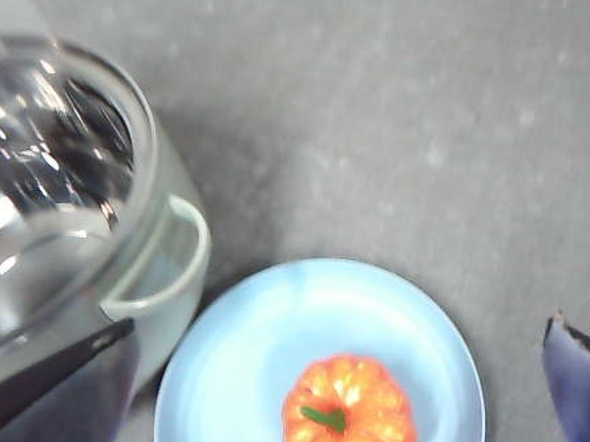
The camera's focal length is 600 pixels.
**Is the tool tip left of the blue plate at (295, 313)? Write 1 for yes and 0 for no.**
0

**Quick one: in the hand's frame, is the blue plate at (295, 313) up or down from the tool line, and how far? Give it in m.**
down 0.142

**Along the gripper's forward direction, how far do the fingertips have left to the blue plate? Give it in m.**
0.251

